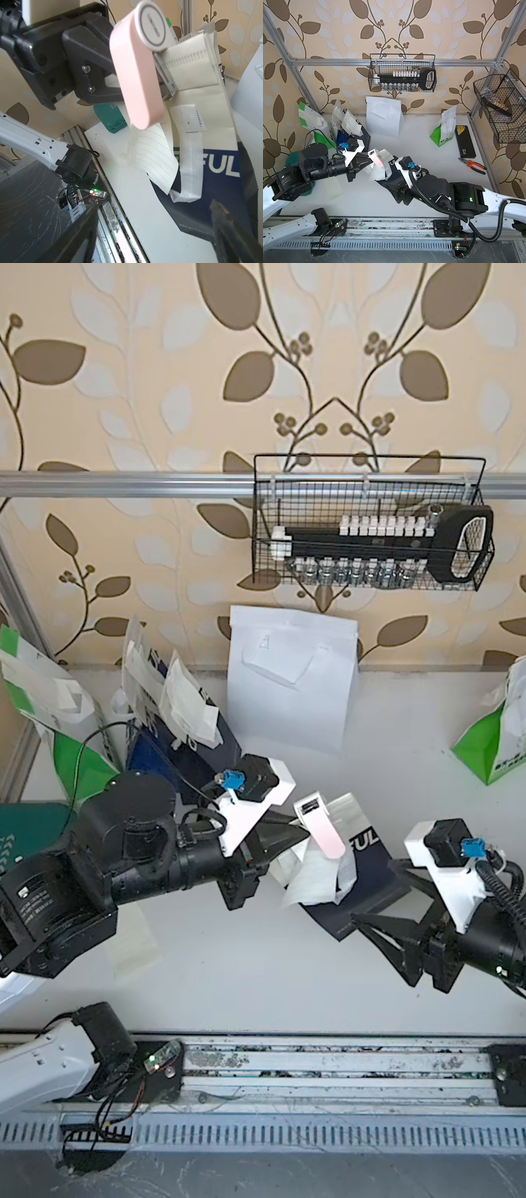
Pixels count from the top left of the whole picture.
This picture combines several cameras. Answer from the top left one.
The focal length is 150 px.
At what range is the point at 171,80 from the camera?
107 mm

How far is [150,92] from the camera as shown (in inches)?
3.74

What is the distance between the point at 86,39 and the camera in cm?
13.2

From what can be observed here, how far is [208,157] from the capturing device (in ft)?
0.432

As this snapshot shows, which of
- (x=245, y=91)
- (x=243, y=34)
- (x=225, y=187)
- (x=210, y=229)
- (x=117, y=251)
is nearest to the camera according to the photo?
(x=210, y=229)

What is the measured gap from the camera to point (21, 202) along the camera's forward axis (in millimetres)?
566

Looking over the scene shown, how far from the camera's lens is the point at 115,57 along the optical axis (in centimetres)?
9.5

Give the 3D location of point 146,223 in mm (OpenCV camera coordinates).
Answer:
(44, 226, 392)

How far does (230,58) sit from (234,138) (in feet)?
2.388

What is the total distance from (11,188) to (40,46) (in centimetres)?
67.6

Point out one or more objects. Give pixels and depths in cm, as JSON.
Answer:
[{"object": "cream receipt", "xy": [155, 152], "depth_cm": 17.3}, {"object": "navy bag", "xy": [222, 181], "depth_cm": 13.0}, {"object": "white handle", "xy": [191, 164], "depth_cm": 14.6}]

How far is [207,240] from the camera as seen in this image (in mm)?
325

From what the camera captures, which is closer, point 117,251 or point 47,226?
point 117,251

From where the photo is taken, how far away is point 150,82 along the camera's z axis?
9.4cm

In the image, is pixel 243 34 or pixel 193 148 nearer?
pixel 193 148

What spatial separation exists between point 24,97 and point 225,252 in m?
0.737

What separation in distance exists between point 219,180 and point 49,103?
0.598 feet

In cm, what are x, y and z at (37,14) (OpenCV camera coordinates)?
(-7.3, -8.7, 12.7)
